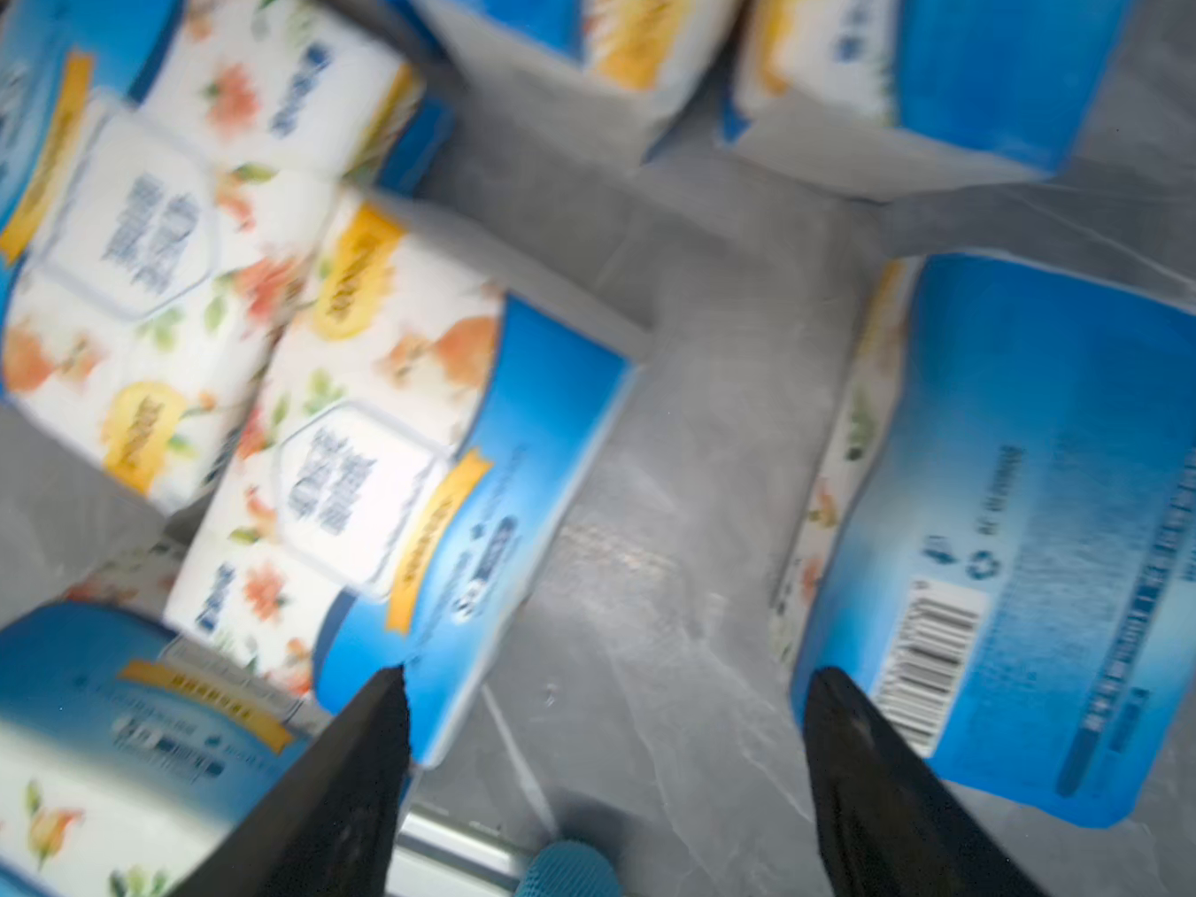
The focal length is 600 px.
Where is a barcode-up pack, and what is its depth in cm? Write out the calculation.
Pixel: (1065, 531)
Opposite edges: (967, 786), (1128, 294)
Size in the image = √((1128 − 967)² + (786 − 294)²) = 518 px
True size ≈ 12.7 cm
Depth = focal length × true size ÷ size in the image = 600 × 12.7 ÷ 518 = 14.7 cm
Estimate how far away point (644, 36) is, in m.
0.12
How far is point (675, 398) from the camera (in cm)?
22.2
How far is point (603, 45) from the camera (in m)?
0.12
